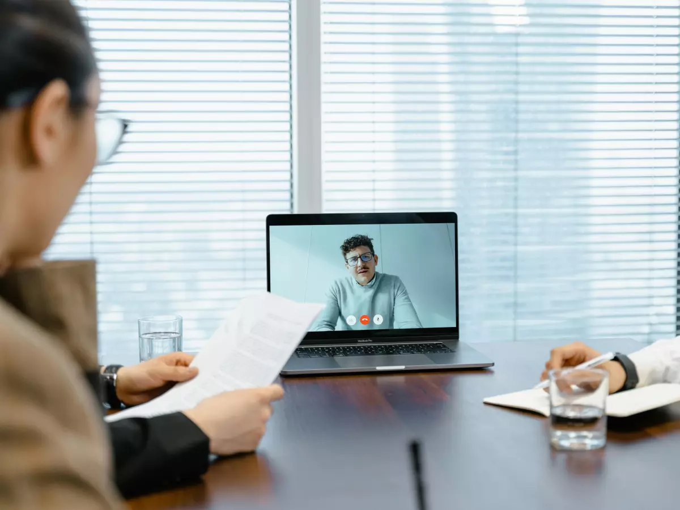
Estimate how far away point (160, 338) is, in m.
1.417
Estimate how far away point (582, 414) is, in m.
0.970
